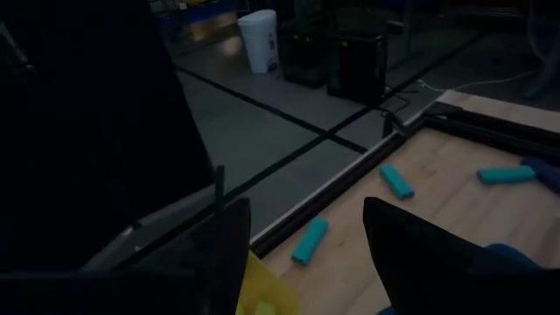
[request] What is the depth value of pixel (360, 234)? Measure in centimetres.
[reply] 41.7 centimetres.
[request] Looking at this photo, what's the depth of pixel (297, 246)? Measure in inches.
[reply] 15.8 inches.
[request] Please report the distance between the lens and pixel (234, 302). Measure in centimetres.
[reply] 8.5 centimetres.
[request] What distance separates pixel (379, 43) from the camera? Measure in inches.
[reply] 85.3 inches.
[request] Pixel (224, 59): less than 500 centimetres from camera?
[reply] Yep.
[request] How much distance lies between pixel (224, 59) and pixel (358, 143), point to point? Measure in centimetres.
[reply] 283.0 centimetres.
